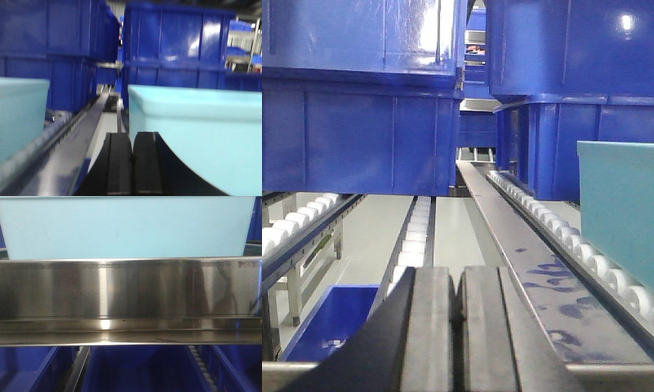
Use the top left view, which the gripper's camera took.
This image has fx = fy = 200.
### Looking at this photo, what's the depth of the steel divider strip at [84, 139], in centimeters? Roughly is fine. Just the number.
34

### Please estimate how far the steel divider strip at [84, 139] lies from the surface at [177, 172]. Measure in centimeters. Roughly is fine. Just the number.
28

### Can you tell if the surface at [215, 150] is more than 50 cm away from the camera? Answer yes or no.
No.

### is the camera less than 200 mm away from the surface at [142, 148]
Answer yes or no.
Yes.

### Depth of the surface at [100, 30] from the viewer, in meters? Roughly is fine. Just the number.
0.65

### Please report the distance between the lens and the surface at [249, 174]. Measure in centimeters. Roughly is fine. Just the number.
24

